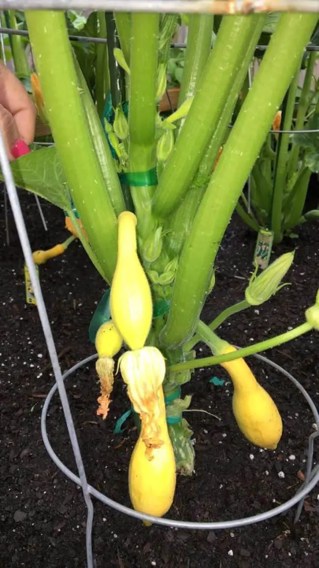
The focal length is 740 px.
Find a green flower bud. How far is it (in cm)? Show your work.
Position in the image: (268, 280)
Edges: (248, 302), (293, 252)
Size in the image = √((293 − 248)² + (302 − 252)²) = 67 px
Physical size ≈ 6.9 cm
Distance from the camera = focal length × physical size ÷ size in the image = 740 × 6.9 ÷ 67 = 76.2 cm
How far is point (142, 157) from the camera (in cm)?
73.8
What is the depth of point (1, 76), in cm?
80.7
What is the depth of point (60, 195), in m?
0.791
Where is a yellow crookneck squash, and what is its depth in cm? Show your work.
Position in the image: (151, 433)
Edges: (142, 348), (157, 516)
Size in the image = √((157 − 142)² + (516 − 348)²) = 169 px
Physical size ≈ 16.6 cm
Distance from the camera = focal length × physical size ÷ size in the image = 740 × 16.6 ÷ 169 = 72.7 cm
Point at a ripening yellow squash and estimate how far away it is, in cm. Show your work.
Position in the image: (130, 287)
Edges: (125, 211), (135, 349)
Size in the image = √((135 − 125)² + (349 − 211)²) = 138 px
Physical size ≈ 11.8 cm
Distance from the camera = focal length × physical size ÷ size in the image = 740 × 11.8 ÷ 138 = 63.3 cm
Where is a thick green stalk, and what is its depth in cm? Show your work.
Position in the image: (233, 175)
Edges: (165, 343), (299, 14)
Size in the image = √((299 − 165)² + (343 − 14)²) = 355 px
Physical size ≈ 31.9 cm
Distance from the camera = focal length × physical size ÷ size in the image = 740 × 31.9 ÷ 355 = 66.5 cm
